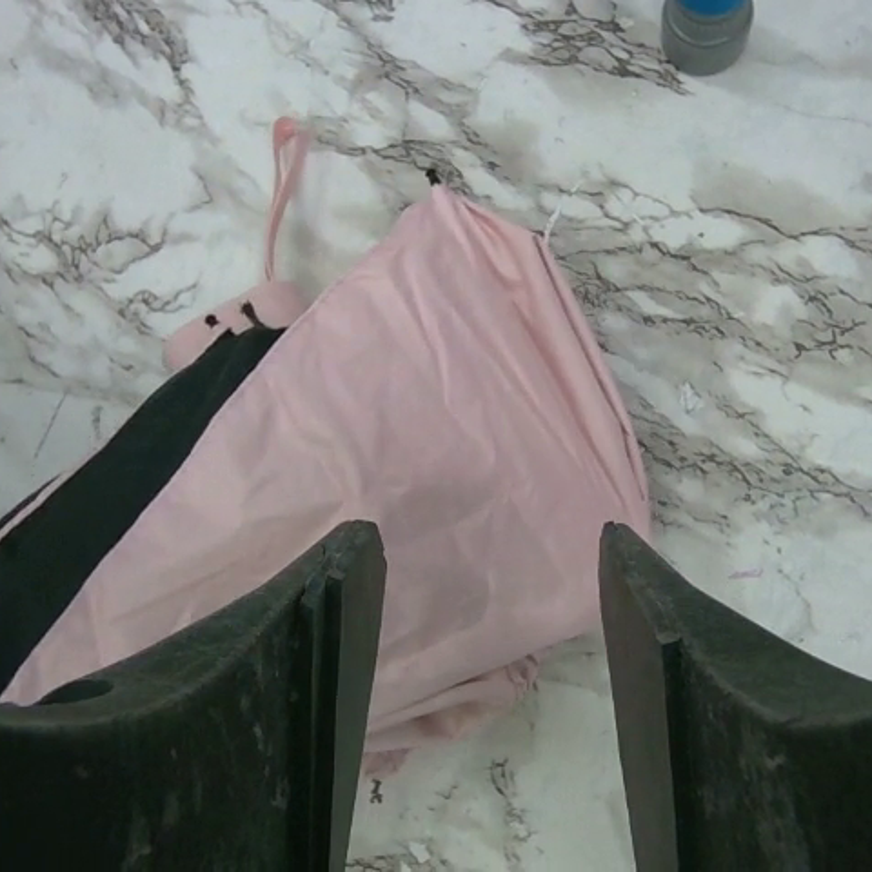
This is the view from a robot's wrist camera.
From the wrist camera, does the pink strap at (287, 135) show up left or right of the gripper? left
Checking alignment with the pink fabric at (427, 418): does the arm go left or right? left
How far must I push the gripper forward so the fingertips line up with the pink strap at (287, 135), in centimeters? 21.8 centimeters
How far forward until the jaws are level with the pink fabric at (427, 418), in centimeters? 5.2 centimeters
